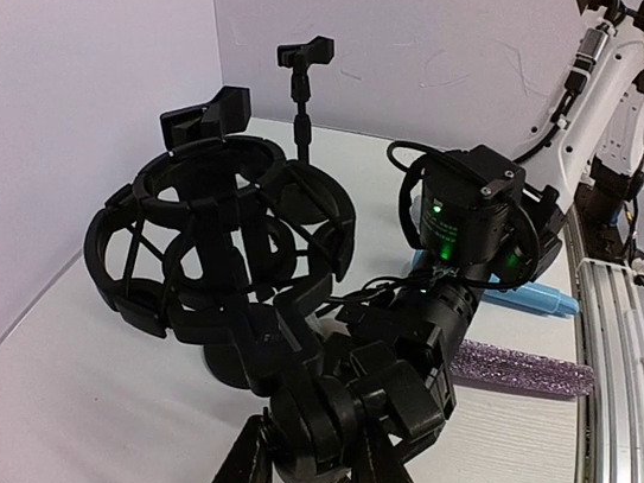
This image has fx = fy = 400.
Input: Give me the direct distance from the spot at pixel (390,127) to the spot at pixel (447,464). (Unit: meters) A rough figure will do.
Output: 0.66 m
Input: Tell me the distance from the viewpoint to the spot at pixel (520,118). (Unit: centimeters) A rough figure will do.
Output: 70 cm
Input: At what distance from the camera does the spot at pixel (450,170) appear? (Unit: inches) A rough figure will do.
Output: 9 in
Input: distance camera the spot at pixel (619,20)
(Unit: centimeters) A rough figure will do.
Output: 24 cm
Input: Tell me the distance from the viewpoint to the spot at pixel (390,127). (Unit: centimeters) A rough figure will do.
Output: 81 cm
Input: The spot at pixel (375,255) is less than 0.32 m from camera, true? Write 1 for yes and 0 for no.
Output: 0
